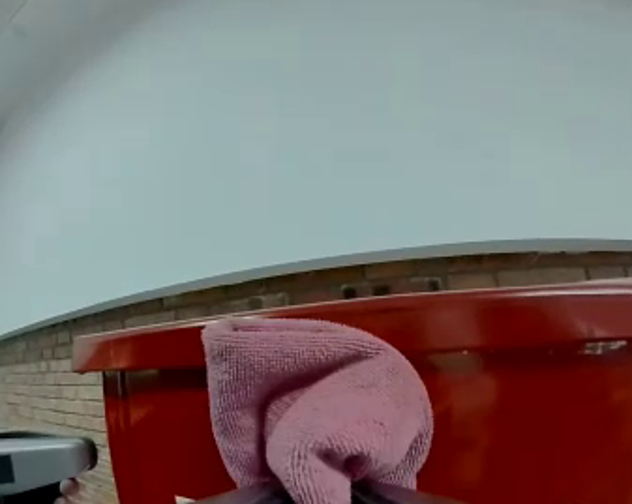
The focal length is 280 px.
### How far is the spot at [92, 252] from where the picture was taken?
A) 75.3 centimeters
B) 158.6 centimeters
A)

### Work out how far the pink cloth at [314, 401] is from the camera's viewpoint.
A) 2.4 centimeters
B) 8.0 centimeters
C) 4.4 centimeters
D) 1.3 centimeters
B)

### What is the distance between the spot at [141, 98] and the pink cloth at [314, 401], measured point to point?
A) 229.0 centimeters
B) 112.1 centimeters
B)

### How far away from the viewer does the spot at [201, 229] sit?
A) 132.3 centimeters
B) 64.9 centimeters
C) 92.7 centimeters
B)

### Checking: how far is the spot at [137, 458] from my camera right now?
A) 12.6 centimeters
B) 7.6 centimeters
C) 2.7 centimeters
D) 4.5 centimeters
A)

